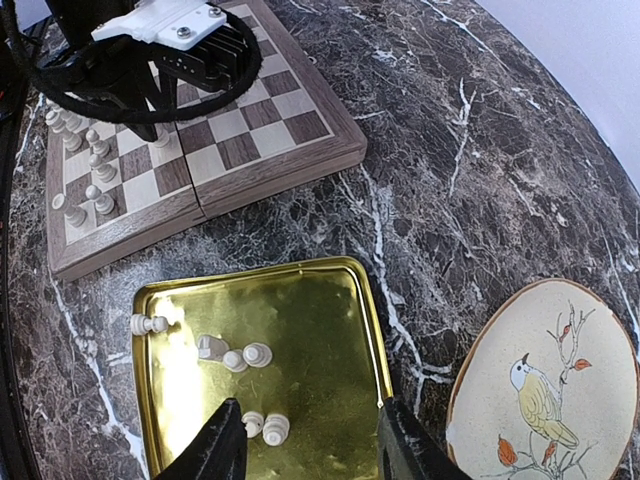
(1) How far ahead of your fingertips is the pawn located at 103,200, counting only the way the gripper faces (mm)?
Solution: 163 mm.
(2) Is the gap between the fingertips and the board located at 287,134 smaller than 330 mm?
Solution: Yep.
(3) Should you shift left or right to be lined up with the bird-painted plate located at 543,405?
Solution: Right.
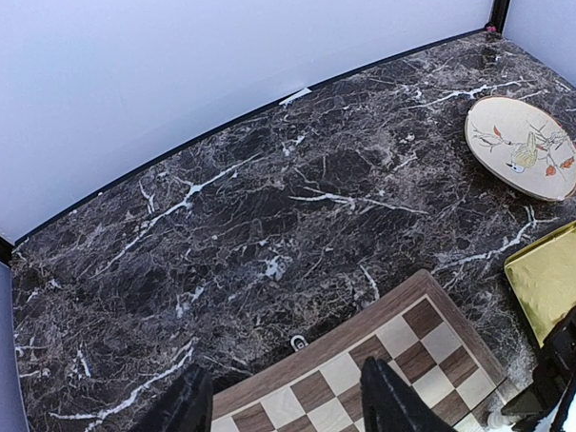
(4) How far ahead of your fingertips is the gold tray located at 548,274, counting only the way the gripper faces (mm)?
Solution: 168 mm.
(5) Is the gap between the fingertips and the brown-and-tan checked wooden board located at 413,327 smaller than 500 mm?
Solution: Yep.
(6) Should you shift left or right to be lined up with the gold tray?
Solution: Right.
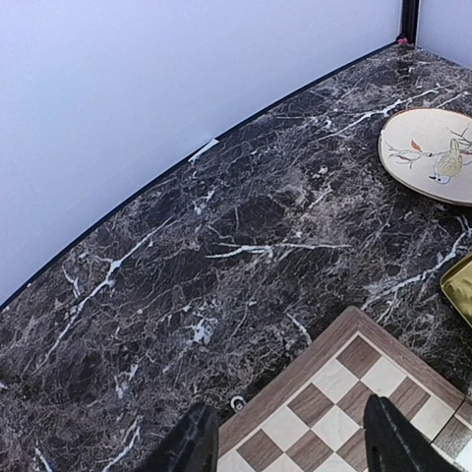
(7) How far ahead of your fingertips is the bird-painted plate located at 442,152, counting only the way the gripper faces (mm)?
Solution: 384 mm.
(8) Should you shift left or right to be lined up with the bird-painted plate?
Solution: Right.
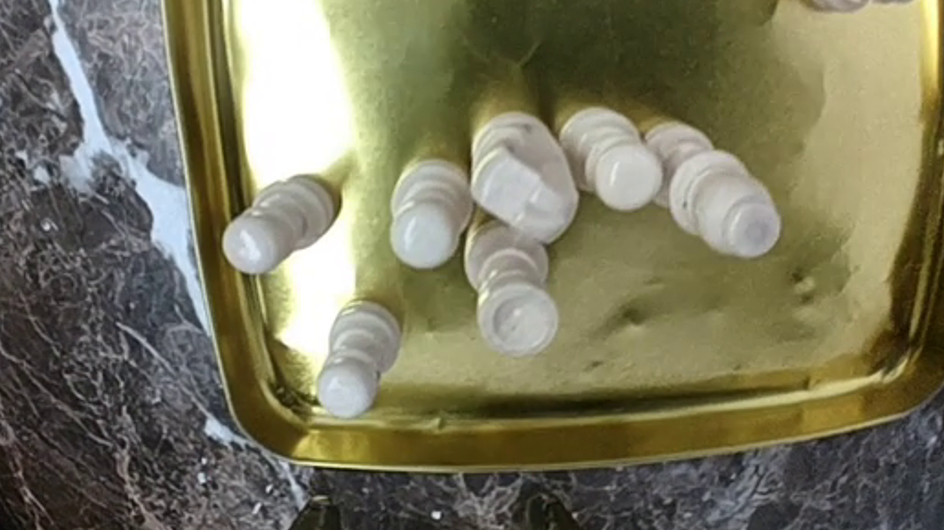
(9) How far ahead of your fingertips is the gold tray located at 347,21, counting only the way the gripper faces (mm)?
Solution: 60 mm.
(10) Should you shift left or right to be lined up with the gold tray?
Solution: Left.
